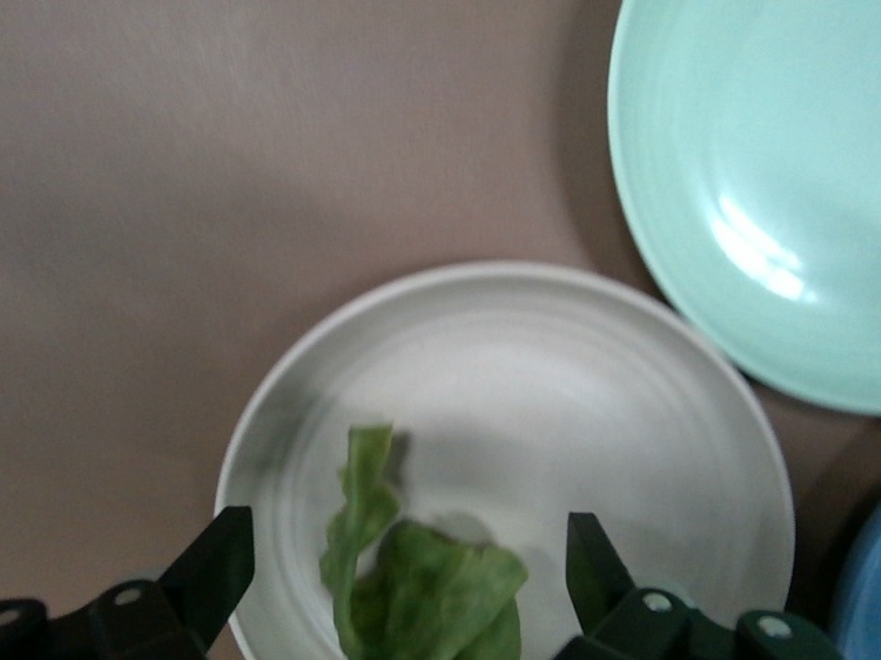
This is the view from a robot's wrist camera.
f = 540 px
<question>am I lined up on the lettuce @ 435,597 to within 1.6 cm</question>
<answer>No</answer>
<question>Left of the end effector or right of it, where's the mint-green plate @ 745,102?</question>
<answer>Right</answer>
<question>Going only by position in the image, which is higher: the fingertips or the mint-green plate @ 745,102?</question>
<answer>The mint-green plate @ 745,102</answer>
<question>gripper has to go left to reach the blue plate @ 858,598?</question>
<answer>No</answer>
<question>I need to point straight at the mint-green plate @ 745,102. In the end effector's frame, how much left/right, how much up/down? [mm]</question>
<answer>Right 110 mm; up 138 mm</answer>
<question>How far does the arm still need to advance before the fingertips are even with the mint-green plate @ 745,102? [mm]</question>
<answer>About 23 mm</answer>
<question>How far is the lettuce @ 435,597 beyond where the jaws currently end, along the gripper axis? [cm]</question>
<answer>About 1.4 cm</answer>
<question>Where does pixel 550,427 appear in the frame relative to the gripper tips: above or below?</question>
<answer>Above</answer>
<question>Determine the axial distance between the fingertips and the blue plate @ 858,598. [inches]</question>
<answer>About 0.8 in</answer>
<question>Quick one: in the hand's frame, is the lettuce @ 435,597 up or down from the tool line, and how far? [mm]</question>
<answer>Down 28 mm</answer>
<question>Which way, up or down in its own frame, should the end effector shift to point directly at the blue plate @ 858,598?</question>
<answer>Down</answer>
